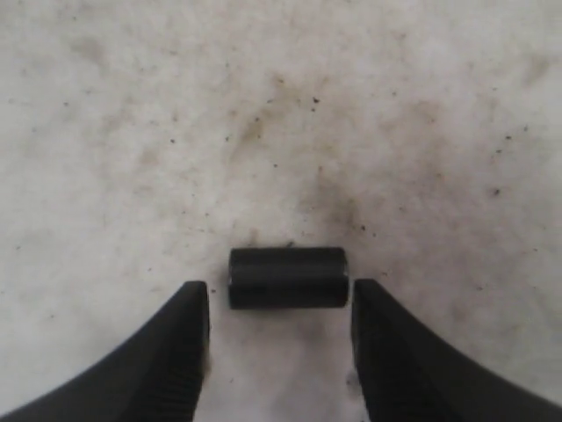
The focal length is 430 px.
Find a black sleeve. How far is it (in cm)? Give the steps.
Pixel: (287, 278)
Edges: (229, 278), (348, 278)
Apparent size = 348 - 229 = 119 px
Actual size: about 3.4 cm
Depth = focal length * actual size / apparent size = 430 * 3.4 / 119 = 12.3 cm
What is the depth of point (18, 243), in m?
0.133
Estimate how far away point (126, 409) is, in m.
0.062
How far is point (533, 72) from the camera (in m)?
0.127
